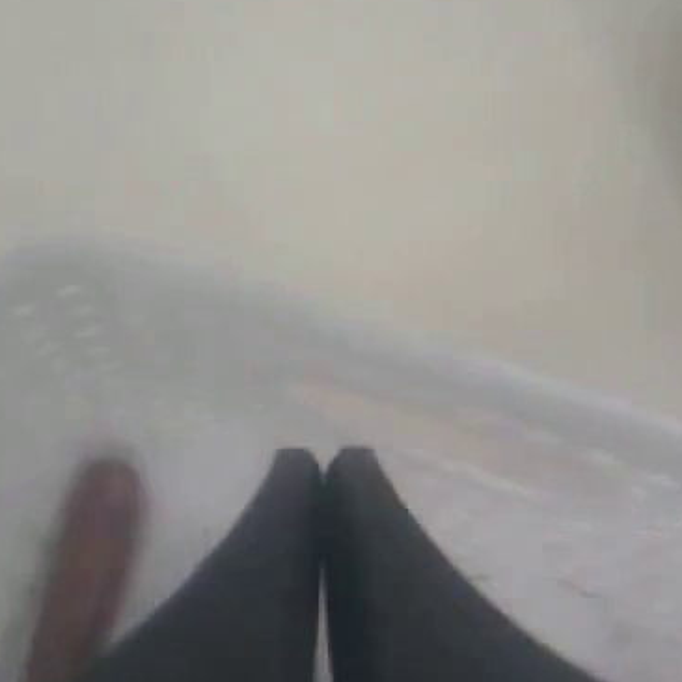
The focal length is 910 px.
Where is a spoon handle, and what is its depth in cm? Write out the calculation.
Position in the image: (82, 563)
Opposite edges: (43, 571), (123, 597)
Apparent span = sqrt((123 - 43)**2 + (597 - 571)**2) = 84 px
Actual span ~ 1.9 cm
Depth = focal length * actual span / apparent span = 910 * 1.9 / 84 = 20.6 cm
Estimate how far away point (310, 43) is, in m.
0.275
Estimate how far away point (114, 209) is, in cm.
24.6
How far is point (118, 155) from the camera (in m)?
0.253
